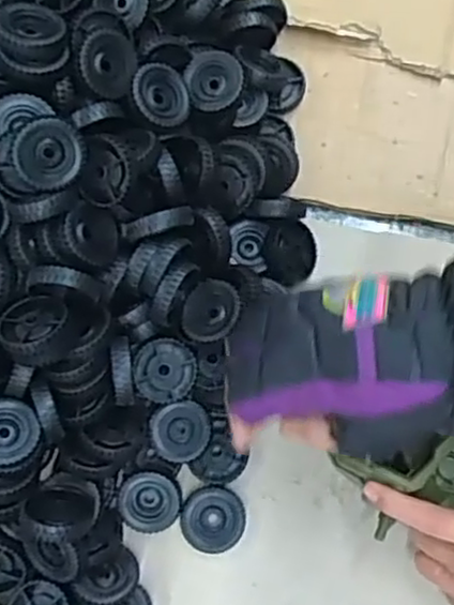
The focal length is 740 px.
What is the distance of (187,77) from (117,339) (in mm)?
188

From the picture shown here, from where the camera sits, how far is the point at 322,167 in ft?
1.859

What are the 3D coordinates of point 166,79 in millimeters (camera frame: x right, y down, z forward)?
(-40, -149, 502)

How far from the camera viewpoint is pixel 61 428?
49.3 cm

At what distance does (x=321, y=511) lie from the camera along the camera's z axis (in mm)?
521

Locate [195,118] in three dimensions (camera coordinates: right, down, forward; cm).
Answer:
(-2.2, -12.8, 52.2)

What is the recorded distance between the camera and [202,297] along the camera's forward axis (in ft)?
1.637

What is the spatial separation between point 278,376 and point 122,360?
0.450ft

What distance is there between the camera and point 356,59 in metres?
0.585

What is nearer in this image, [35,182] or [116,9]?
[35,182]

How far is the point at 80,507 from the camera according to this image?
1.616ft

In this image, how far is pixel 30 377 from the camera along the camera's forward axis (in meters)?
0.480

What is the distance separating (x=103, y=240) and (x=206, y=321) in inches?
3.39

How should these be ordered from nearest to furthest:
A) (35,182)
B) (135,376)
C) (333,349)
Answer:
(333,349), (35,182), (135,376)

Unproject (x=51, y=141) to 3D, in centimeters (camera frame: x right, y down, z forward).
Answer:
(-10.6, -9.7, 45.6)

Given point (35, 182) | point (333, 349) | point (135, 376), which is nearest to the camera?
point (333, 349)

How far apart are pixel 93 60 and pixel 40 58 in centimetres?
4.1

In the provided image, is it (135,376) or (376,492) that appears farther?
(135,376)

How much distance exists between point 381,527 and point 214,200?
0.245m

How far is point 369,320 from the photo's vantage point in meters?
0.390

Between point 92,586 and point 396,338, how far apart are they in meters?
0.264

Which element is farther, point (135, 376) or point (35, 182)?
point (135, 376)

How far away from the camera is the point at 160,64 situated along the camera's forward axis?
496 mm
